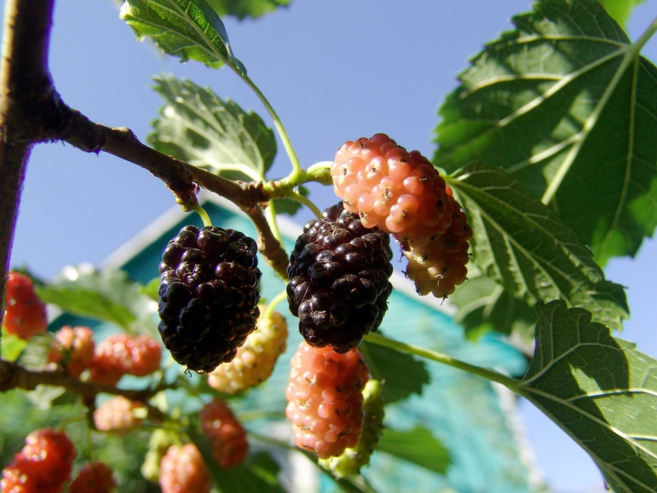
Can you estimate how wide the ripe black mulberry @ (339, 280) actually is (inches)? Digits only.
=> 0.6
Jaw opening for the pink unripe mulberry @ (326, 399) (inches)? Digits only.
=> 0.5
What distance separates the pink unripe mulberry @ (326, 399) from the ripe black mulberry @ (339, 280) (inches)? Digits only.
=> 0.9
Please estimate the real-world length of the ripe black mulberry @ (339, 280), taking its longest visible dimension. (Unit: inches) Digits only.
=> 0.8
If you measured the brown branch @ (177, 177) with a tape, what would you get along its longest side (inches)? Digits only.
=> 1.4
Quick one: the pink unripe mulberry @ (326, 399) or the lobed leaf @ (532, 246), which is farther out from the camera?
=> lobed leaf
